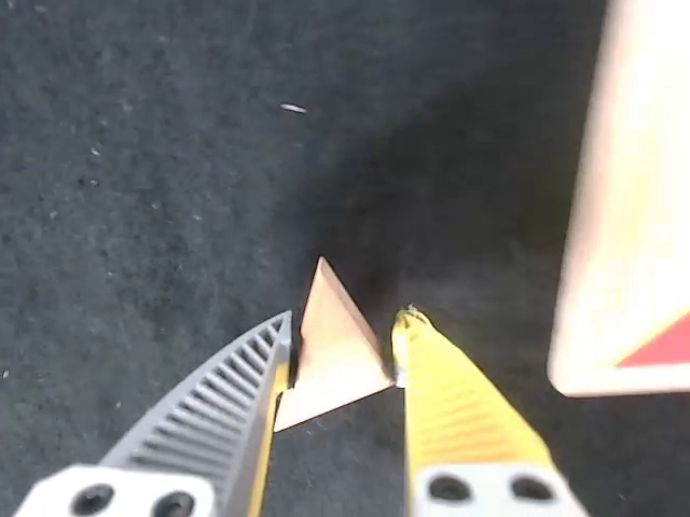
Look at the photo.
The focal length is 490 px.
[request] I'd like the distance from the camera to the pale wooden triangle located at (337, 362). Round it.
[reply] around 12 centimetres
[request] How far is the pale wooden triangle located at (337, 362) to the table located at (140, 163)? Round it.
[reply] around 7 centimetres
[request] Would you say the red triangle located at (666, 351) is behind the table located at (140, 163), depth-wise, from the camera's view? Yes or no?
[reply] yes
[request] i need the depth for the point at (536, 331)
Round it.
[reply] around 14 centimetres
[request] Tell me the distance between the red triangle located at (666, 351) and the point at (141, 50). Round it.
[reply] around 16 centimetres
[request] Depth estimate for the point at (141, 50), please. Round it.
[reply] around 11 centimetres
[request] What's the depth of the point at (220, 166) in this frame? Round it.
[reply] around 12 centimetres
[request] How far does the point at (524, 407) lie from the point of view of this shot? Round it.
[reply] around 16 centimetres
